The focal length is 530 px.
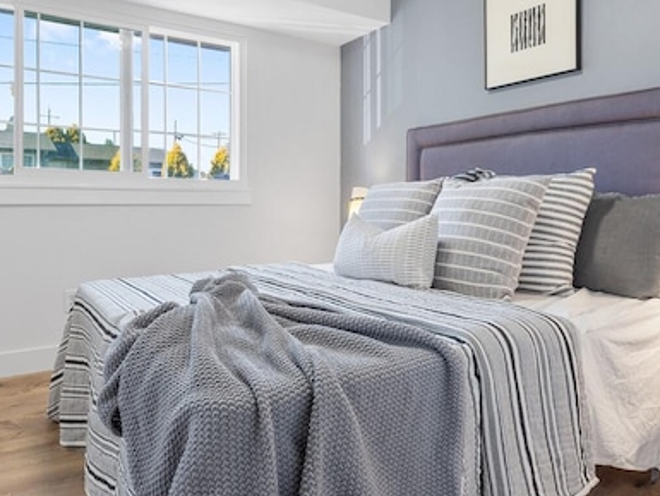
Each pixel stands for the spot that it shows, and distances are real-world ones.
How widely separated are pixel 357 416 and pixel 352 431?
0.07m

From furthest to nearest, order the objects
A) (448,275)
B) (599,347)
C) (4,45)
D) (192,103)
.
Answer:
(192,103), (4,45), (448,275), (599,347)

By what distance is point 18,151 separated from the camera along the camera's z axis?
115 inches

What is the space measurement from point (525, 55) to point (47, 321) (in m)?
3.02

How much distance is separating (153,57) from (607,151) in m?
2.71

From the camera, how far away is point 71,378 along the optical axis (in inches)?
80.6

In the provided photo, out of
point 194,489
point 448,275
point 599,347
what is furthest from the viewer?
point 448,275

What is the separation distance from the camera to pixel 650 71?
229 centimetres

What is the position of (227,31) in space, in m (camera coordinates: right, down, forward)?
(-0.71, -1.48, 3.53)

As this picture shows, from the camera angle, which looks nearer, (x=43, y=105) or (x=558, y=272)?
(x=558, y=272)

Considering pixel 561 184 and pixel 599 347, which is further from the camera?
pixel 561 184

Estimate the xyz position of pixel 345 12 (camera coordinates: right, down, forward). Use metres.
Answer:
(0.10, -1.51, 3.34)

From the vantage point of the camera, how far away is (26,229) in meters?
2.91

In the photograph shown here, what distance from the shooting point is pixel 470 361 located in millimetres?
1294

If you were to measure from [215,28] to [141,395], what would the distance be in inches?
119

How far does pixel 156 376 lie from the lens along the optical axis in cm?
108

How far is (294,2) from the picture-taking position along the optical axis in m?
3.14

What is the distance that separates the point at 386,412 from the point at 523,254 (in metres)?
1.20

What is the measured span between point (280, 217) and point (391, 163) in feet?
2.96

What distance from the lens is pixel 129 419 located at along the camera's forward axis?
1.10 metres

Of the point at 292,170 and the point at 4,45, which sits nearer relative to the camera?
the point at 4,45

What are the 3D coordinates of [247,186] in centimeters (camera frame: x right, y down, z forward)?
(-59, -44, 371)

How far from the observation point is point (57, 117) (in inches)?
120
